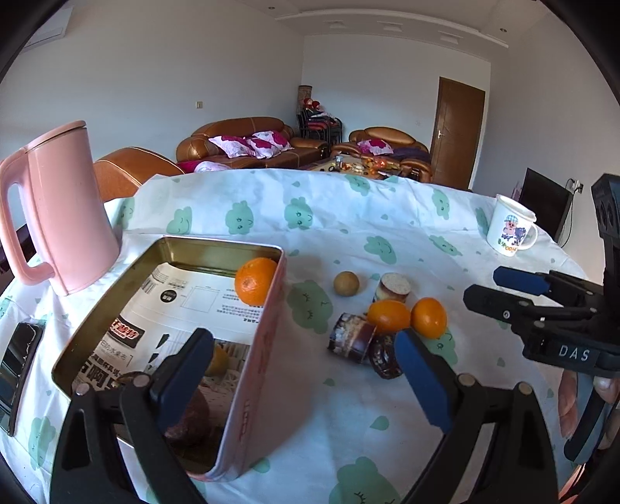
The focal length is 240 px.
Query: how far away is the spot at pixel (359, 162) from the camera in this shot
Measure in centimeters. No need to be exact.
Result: 223 centimeters
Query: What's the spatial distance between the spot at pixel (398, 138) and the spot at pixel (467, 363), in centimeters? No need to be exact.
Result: 406 centimeters
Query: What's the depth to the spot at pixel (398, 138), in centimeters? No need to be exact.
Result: 329 centimeters
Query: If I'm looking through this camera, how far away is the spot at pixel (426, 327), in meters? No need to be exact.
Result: 0.19 meters
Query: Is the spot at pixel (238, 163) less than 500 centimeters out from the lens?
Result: yes
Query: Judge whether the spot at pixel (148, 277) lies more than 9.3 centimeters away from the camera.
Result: yes
